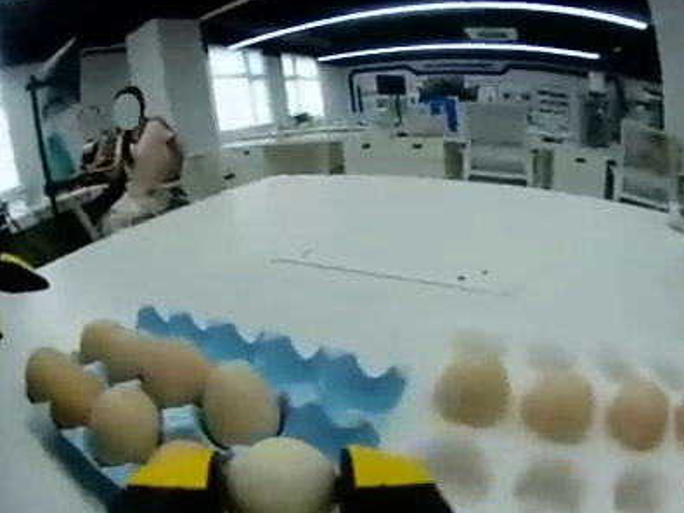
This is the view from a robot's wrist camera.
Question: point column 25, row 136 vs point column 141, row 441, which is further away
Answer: Point column 25, row 136 sits farther back.

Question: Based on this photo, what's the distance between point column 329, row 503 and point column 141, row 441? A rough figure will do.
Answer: Straight line: 104 mm.

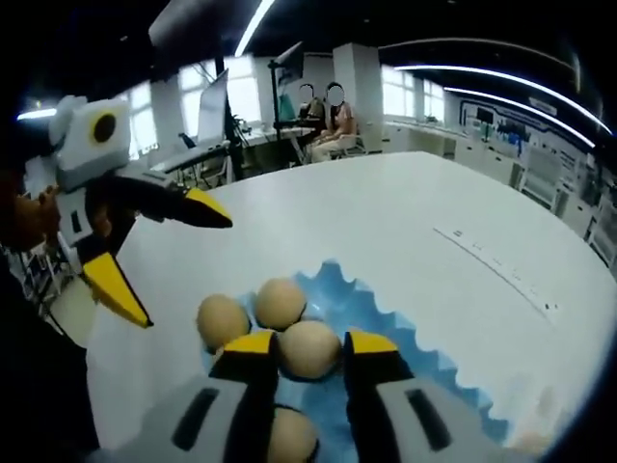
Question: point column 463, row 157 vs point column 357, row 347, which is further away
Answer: Point column 463, row 157 sits farther back.

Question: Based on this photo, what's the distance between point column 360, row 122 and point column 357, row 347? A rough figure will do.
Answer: Straight line: 2376 mm.

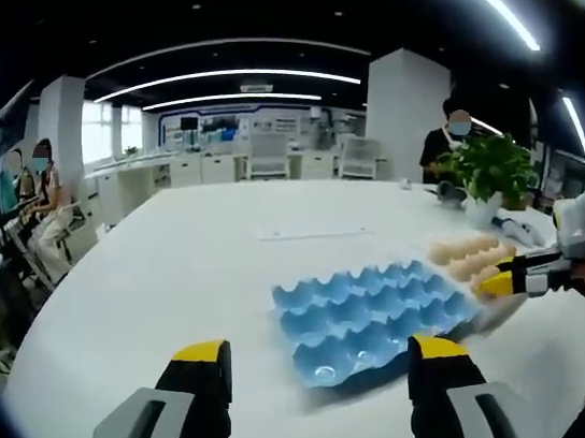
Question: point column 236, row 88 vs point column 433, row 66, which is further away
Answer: Point column 236, row 88 sits farther back.

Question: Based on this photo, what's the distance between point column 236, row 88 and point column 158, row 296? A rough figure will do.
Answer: Straight line: 6659 mm.

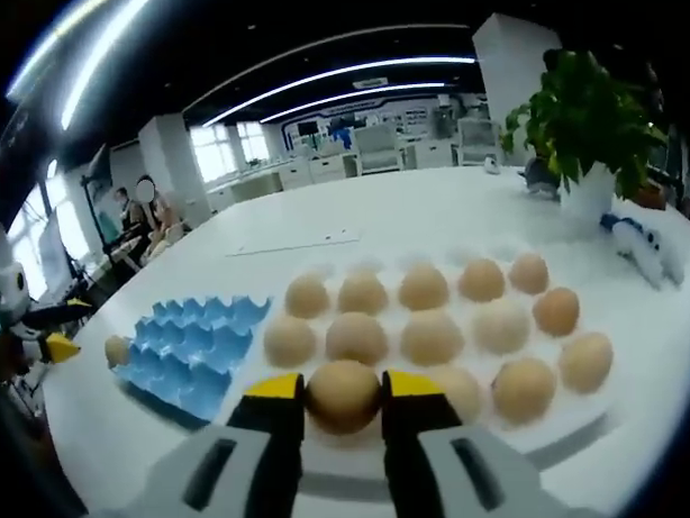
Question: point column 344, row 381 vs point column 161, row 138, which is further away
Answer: Point column 161, row 138 sits farther back.

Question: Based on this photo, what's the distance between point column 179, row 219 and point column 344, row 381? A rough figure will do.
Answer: Straight line: 2462 mm.

